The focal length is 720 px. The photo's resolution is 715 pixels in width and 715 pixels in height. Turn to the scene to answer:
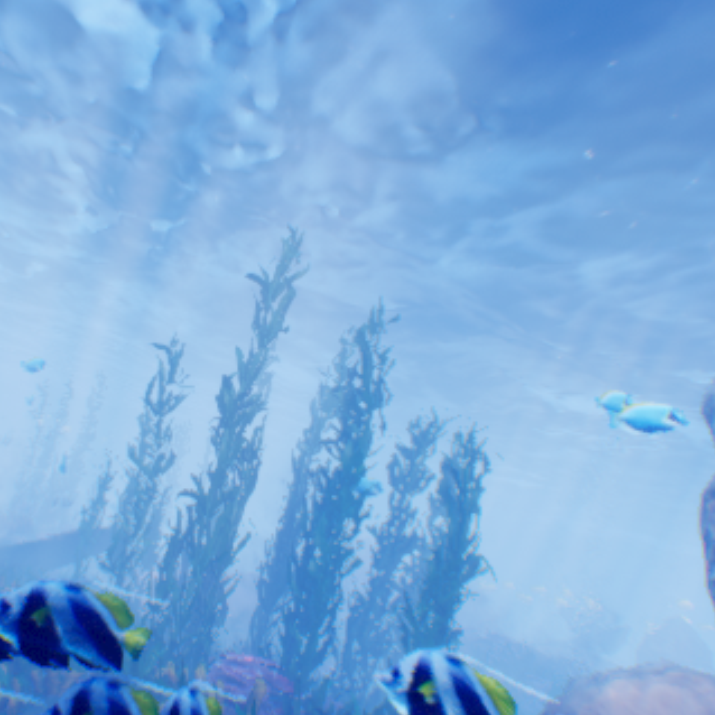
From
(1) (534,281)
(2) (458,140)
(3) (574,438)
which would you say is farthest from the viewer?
(3) (574,438)

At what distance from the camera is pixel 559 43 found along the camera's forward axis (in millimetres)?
13021

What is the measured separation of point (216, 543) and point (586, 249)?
13190 mm

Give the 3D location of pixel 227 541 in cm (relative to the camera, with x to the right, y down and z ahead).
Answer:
(-218, 300, 1151)

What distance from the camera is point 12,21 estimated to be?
580 inches

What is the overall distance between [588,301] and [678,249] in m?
4.27

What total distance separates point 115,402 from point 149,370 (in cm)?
2554

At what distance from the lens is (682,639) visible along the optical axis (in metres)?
33.4

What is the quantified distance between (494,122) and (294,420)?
4372 centimetres

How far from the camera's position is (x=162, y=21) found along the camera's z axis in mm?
13987

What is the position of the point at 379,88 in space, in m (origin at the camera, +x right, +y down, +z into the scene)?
(0.34, -5.51, 14.96)

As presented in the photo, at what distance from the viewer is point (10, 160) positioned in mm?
21556

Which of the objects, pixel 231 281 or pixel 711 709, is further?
pixel 231 281

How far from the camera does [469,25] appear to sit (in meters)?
12.9

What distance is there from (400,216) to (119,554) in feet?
38.8

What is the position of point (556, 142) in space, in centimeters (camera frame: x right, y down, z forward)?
(394, -445, 1574)

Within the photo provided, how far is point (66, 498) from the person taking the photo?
74.7ft

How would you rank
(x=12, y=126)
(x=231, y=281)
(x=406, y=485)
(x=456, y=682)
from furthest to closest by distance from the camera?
(x=231, y=281)
(x=12, y=126)
(x=406, y=485)
(x=456, y=682)

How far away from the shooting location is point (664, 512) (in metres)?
56.8

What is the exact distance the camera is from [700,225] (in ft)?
58.7

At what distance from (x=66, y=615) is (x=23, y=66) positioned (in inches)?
654

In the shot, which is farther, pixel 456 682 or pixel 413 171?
pixel 413 171
